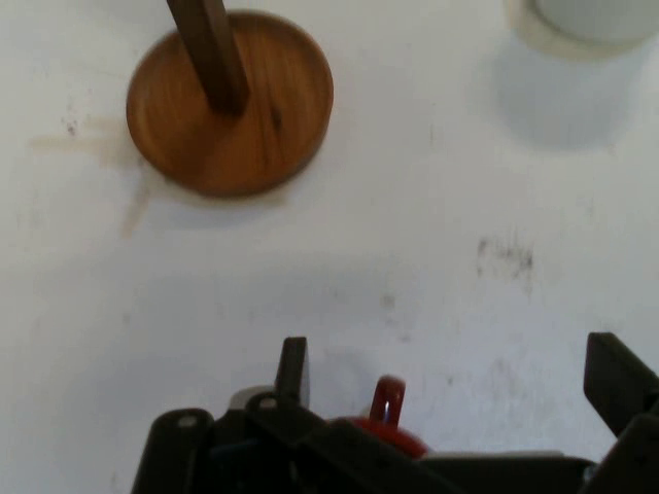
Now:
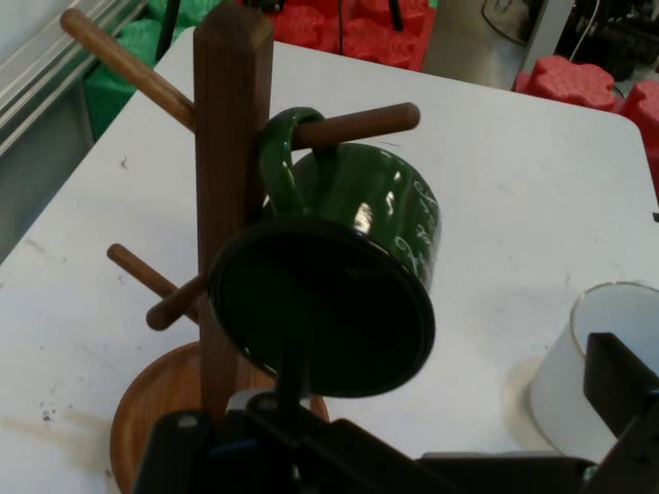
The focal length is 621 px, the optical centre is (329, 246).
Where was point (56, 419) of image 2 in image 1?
[79, 128]
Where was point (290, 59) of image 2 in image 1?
out of view
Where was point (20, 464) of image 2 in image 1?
[60, 170]
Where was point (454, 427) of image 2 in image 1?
[458, 45]
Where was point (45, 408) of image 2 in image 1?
[67, 121]
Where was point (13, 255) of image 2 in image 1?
out of view
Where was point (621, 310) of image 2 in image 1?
out of view
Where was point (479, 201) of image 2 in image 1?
out of view
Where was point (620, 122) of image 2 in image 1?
out of view
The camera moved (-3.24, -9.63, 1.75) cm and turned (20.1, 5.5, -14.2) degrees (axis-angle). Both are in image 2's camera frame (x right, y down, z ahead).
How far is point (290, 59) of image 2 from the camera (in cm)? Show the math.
Match in image 1: out of view, so can't triangulate
Depth by eye ≈ 82.3 cm
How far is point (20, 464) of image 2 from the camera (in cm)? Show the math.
Match in image 1: (60, 170)
Lens distortion: small
With the camera's turn undone = (60, 170) rotated by (-20.1, -5.5, 14.2) degrees = (-13, 315)
Disparity in y = 315 - 464 = -149 px
Pixels from centre = 315 - 246 = 69 px
Depth = (focal length * move down - pixels from centre * move ahead) / disparity = (621 * (-9.63) - 69 * 1.75) / (-149) = (-5980.23 - 120.75) / (-149) = -6100.98 / (-149) = 40.9 cm
